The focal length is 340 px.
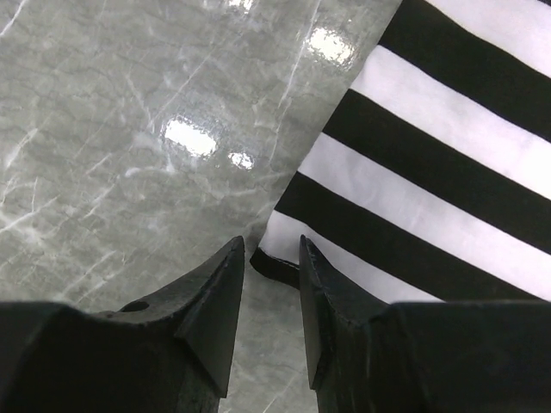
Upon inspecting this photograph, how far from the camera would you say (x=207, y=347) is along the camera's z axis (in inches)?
3.27

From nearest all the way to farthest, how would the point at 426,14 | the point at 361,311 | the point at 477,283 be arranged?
the point at 361,311 < the point at 426,14 < the point at 477,283

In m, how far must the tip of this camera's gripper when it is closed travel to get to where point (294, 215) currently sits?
0.017

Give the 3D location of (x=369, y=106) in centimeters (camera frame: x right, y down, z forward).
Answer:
(3.5, -4.0, 13.5)

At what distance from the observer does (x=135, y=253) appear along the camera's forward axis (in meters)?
0.166

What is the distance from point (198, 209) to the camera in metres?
0.156

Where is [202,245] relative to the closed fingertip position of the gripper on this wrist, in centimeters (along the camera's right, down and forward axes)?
(-3.3, 0.1, 1.2)

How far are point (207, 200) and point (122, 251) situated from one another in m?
0.053

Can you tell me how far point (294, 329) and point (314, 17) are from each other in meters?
0.140

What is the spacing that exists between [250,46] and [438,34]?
72 mm

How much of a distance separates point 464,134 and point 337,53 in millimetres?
60

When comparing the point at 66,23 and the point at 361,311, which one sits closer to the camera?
the point at 361,311

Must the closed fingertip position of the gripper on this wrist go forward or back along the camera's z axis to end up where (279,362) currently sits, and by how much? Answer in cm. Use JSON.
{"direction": "forward", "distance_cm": 2.5}

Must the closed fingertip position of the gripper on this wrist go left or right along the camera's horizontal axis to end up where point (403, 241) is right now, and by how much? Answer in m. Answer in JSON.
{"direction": "right", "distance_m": 0.059}

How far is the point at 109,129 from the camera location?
0.150 m

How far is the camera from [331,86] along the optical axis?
13.6 centimetres

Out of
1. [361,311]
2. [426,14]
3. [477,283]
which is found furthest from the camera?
[477,283]

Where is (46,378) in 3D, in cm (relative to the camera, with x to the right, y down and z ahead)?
(-2.3, 1.7, 3.3)

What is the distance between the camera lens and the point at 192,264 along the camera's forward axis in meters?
0.164

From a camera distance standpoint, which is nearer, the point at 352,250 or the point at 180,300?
the point at 180,300

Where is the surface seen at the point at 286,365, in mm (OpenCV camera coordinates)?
(2, 83, 175)

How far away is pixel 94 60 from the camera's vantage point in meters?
0.143

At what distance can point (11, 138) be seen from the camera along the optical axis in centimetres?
15.7

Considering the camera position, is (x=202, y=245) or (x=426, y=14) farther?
(x=202, y=245)

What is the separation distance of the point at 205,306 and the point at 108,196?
0.105 metres

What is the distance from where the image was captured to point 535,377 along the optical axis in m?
0.029

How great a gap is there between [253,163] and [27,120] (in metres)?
0.106
